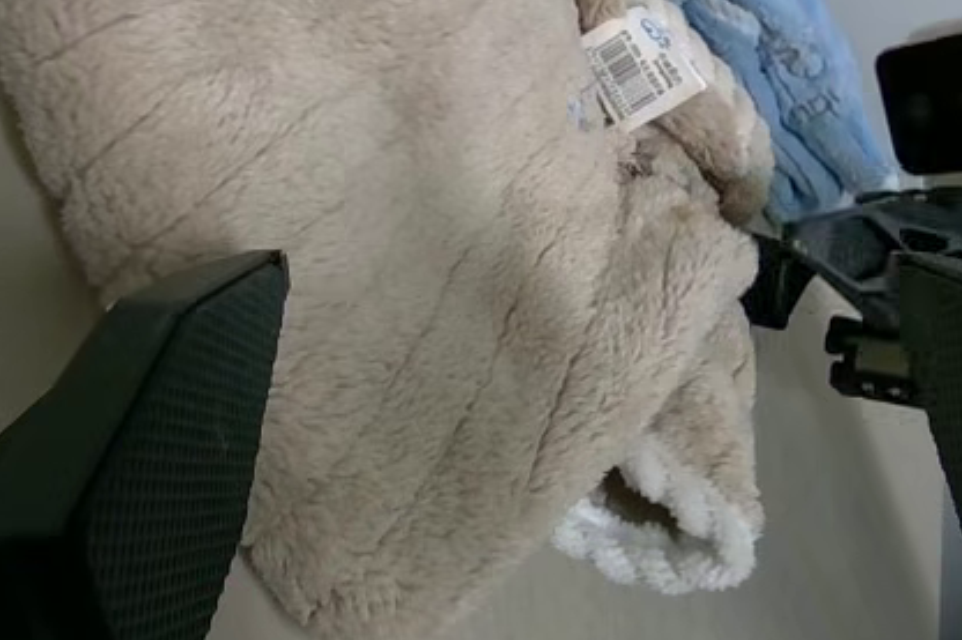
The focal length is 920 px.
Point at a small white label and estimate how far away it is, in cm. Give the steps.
Location: (644, 70)
Opposite edges: (612, 20), (663, 111)
Size in the image = sqrt((663 - 612)^2 + (111 - 20)^2) = 104 px
True size: about 2.2 cm
Distance = focal length * true size / size in the image = 920 * 2.2 / 104 = 19.5 cm
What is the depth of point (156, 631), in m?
0.069
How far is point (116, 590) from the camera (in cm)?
6.3
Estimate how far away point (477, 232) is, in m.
0.137
